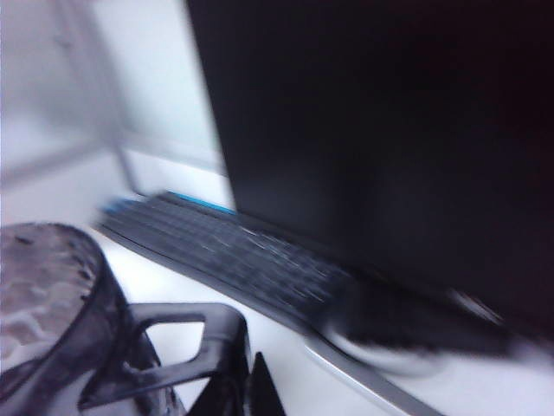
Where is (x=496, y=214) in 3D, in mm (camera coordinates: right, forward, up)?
(125, 232, -5)

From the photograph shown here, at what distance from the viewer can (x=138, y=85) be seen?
26.69 inches

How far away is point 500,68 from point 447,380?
24.9cm

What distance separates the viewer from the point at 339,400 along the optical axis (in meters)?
0.331

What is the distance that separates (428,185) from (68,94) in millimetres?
660

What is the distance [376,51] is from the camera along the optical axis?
240 mm

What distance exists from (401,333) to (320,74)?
228 millimetres

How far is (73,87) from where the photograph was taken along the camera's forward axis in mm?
689

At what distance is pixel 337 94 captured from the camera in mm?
275

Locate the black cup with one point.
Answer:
[52, 313]

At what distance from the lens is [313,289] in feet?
1.335

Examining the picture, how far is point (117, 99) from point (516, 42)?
2.302ft

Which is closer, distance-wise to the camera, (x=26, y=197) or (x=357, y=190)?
(x=357, y=190)

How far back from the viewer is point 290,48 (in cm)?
28.6

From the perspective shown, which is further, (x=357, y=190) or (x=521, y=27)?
(x=357, y=190)

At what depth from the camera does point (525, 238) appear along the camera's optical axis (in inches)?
8.88

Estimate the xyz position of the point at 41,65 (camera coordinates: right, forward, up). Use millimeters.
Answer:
(-393, 646, 231)

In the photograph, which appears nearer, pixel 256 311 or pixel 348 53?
pixel 348 53
